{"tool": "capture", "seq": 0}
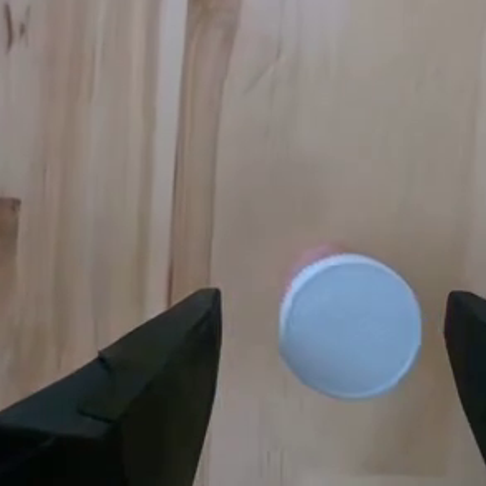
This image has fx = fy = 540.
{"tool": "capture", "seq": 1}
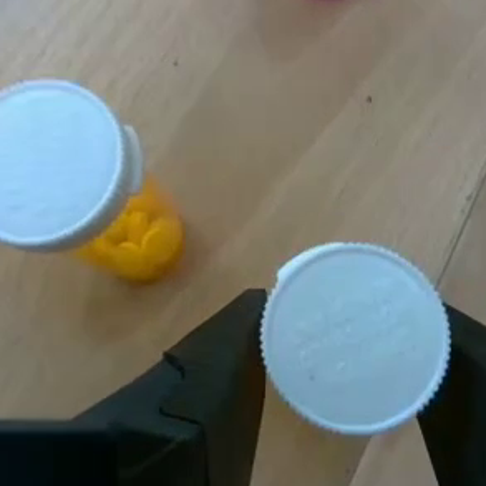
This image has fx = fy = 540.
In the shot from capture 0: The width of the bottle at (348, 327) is 0.026 m.
